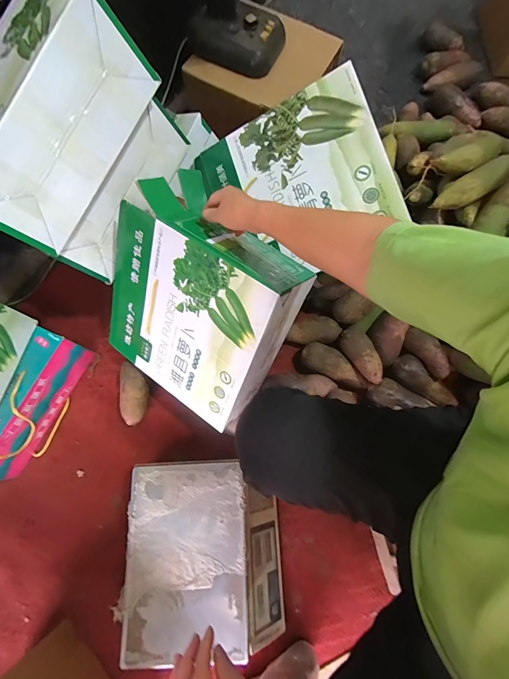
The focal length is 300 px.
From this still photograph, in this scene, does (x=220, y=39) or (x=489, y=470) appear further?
(x=220, y=39)

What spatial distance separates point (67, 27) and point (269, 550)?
3.138 ft

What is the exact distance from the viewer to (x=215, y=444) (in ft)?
2.554

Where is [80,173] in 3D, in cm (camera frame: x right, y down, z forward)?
(-28.4, -27.1, 49.6)

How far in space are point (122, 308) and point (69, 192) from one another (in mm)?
244

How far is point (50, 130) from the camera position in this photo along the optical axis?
0.451 meters

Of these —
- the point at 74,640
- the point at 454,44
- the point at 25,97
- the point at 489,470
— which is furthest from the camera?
the point at 454,44

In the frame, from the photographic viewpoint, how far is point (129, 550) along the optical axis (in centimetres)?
59.5

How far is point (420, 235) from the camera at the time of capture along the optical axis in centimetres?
27.0

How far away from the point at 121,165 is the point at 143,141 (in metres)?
0.065

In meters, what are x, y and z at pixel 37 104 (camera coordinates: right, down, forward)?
(-0.307, -0.333, 0.429)

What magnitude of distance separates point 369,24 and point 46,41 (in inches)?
50.57

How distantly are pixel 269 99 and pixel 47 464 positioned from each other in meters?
1.370

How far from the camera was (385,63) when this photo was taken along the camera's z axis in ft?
3.749

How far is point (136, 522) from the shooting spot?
608 mm

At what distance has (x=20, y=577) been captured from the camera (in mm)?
682

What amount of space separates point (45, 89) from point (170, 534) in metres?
0.774

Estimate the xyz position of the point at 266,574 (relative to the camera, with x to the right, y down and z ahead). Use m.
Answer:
(0.025, 0.491, 0.633)

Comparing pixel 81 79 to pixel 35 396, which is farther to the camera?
pixel 35 396

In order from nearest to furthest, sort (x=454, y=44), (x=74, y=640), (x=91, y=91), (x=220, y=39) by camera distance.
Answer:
1. (x=91, y=91)
2. (x=74, y=640)
3. (x=220, y=39)
4. (x=454, y=44)

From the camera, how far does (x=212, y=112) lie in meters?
0.907

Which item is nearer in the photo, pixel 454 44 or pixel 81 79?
pixel 81 79

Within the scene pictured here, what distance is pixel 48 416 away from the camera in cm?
74.6
